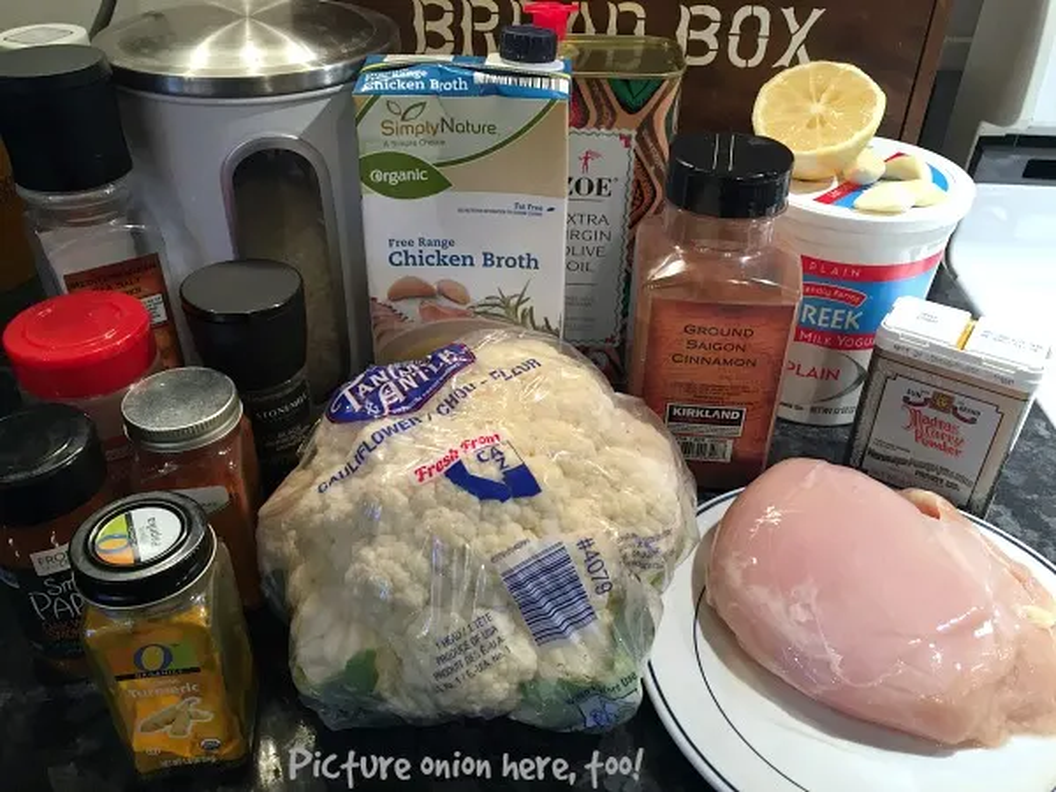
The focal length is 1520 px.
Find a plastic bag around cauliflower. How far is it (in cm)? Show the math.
Location: (477, 542)
Endpoints: (291, 627), (678, 454)
Size in pixels = sqrt((678 - 291)^2 + (627 - 454)^2) = 424 px
Actual size: about 17.5 cm
Depth = focal length * actual size / size in pixels = 1520 * 17.5 / 424 = 62.7 cm
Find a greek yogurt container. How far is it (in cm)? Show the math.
Location: (856, 278)
Endpoints: (792, 419), (916, 148)
Size in pixels = sqrt((916 - 792)^2 + (419 - 148)^2) = 298 px
Actual size: about 14.7 cm
Depth = focal length * actual size / size in pixels = 1520 * 14.7 / 298 = 75.0 cm
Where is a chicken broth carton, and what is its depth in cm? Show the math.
Location: (462, 198)
Endpoints: (451, 338), (469, 60)
Size in pixels = sqrt((469 - 451)^2 + (338 - 60)^2) = 279 px
Actual size: about 12.8 cm
Depth = focal length * actual size / size in pixels = 1520 * 12.8 / 279 = 69.7 cm
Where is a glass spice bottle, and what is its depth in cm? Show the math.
Location: (715, 303)
Endpoints: (711, 486), (722, 134)
Size in pixels = sqrt((722 - 711)^2 + (486 - 134)^2) = 352 px
Actual size: about 16.6 cm
Depth = focal length * actual size / size in pixels = 1520 * 16.6 / 352 = 71.7 cm
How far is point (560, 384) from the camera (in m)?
0.678
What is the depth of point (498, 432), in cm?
64.6
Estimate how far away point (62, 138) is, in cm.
67.4
